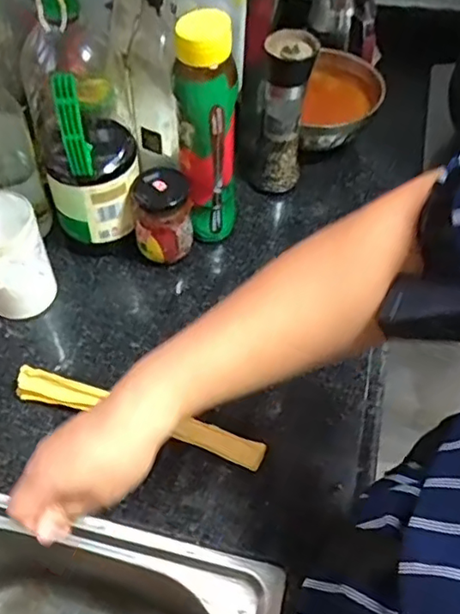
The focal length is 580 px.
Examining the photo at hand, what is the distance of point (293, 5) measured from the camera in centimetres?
105.5

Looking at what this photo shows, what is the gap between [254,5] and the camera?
0.702m

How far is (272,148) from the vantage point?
2.556 feet

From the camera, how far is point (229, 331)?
35.9cm

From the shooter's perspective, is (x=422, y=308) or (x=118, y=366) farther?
(x=118, y=366)

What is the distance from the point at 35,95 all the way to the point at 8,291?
20.2 centimetres

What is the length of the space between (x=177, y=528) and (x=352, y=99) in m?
0.681

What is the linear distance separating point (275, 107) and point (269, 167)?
0.084 m

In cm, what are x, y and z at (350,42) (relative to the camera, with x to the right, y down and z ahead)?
(16.7, -37.0, 91.2)

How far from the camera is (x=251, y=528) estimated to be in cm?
53.1

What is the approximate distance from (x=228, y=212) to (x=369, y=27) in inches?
13.88

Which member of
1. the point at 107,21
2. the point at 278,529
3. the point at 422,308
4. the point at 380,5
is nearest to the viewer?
the point at 422,308

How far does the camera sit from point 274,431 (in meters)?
0.590

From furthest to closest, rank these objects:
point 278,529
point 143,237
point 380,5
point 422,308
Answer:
1. point 380,5
2. point 143,237
3. point 278,529
4. point 422,308

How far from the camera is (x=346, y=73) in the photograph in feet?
2.932

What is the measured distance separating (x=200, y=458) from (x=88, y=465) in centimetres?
23.2

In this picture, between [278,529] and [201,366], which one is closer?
[201,366]

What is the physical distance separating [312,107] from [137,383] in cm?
73.8

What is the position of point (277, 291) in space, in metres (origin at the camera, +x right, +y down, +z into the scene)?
(0.028, -0.008, 0.362)

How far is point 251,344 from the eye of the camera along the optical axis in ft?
1.174

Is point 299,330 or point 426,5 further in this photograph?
point 426,5

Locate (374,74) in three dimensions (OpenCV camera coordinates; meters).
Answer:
(0.194, -0.312, 0.874)

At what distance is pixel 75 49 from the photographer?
59.4 centimetres
